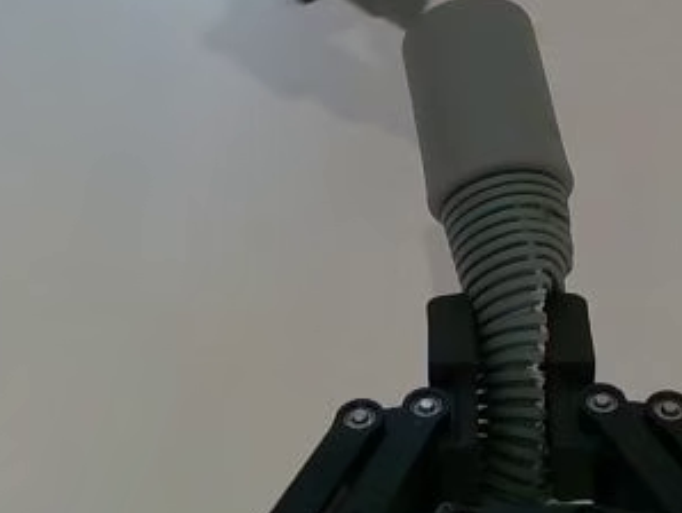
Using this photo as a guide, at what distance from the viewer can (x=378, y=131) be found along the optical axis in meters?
0.367

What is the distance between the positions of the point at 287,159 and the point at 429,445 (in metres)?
0.220

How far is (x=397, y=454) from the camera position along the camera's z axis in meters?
0.146

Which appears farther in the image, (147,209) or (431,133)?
(147,209)

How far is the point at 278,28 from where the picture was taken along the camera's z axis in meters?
0.412

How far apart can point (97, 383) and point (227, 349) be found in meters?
0.040

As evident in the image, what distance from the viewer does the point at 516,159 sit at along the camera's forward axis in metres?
0.172

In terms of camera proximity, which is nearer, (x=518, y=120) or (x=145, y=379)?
(x=518, y=120)

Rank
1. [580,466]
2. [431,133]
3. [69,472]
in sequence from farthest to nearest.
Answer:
[69,472], [431,133], [580,466]

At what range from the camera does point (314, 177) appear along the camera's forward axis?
1.145ft

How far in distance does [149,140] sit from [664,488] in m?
0.270

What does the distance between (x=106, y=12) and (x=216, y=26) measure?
0.048m

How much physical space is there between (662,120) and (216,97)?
0.191 m

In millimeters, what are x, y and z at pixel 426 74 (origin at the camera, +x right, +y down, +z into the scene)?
(18, -38, 185)

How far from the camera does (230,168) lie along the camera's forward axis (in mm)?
352

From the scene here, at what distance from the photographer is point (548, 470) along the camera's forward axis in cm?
15.4

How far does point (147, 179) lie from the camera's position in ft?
1.139

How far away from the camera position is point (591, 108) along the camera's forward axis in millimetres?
380

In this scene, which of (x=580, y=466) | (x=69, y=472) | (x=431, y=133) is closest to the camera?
(x=580, y=466)

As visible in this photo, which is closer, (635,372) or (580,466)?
(580,466)

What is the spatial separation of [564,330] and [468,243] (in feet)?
0.085

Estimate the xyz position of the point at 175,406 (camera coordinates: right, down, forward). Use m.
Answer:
(-0.049, 0.045, 0.286)

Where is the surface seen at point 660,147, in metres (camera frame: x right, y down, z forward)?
(0.135, -0.046, 0.364)
